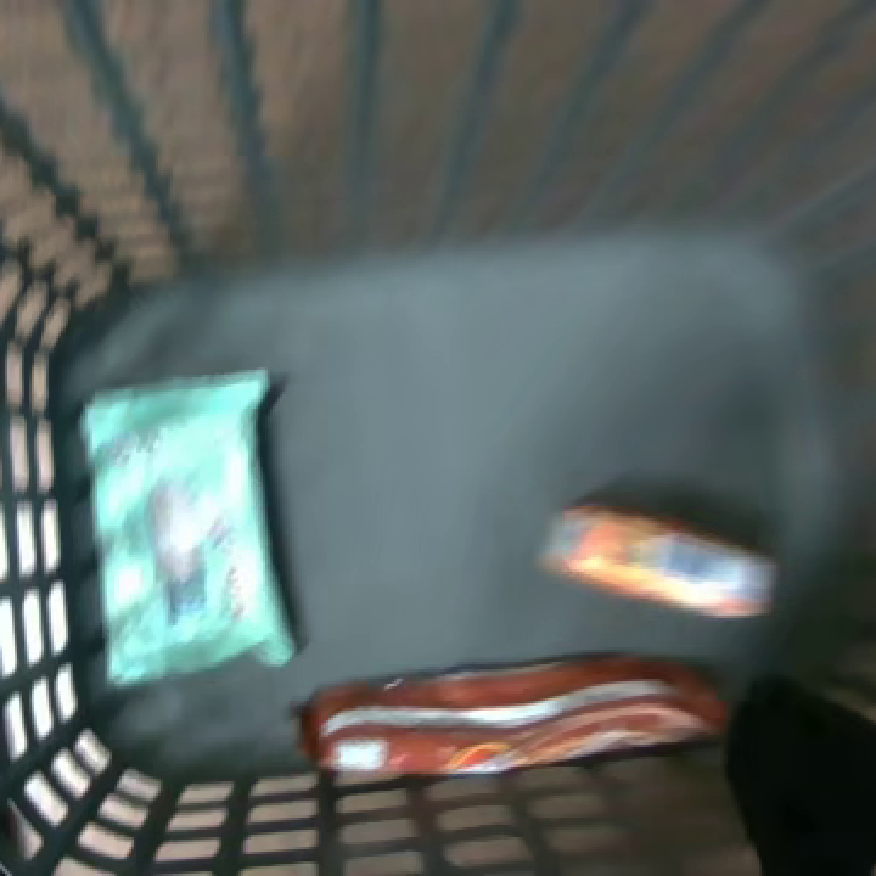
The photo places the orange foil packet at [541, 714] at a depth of 34 centimeters.
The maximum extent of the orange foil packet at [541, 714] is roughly 18 centimeters.
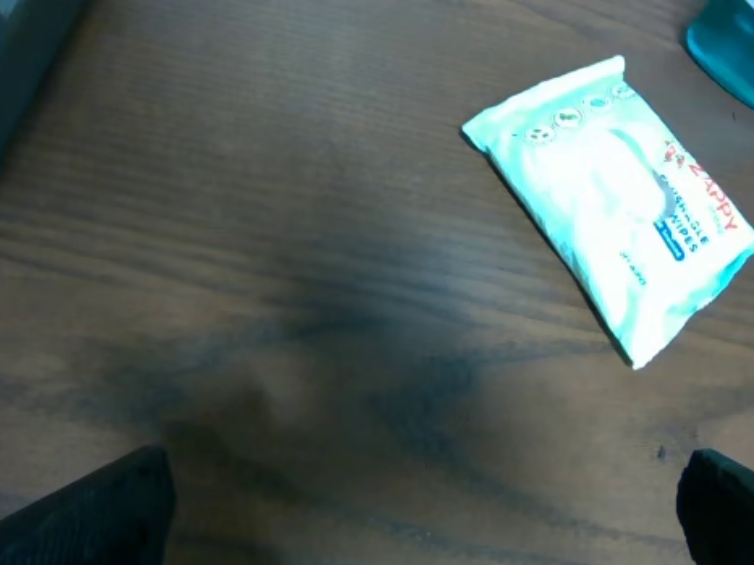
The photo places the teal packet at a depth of 20 centimeters.
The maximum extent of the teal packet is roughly 12 centimeters.
